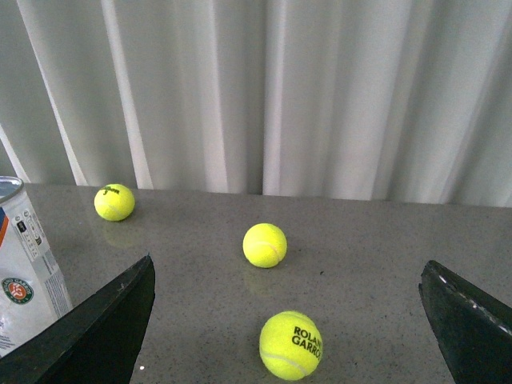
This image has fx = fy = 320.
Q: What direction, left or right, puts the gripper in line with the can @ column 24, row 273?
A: Left for the can @ column 24, row 273.
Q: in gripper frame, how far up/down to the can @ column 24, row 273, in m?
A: You'd move 0.126 metres down.
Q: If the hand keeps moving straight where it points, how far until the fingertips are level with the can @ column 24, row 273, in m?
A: About 0.127 metres along the axis.
